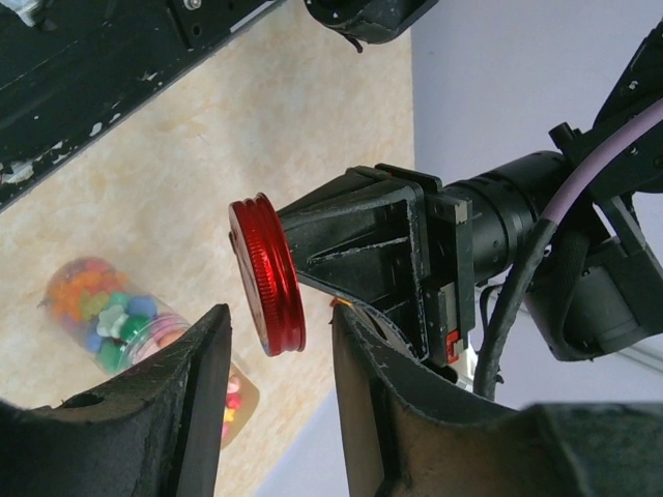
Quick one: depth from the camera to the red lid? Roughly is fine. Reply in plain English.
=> Roughly 16 cm.
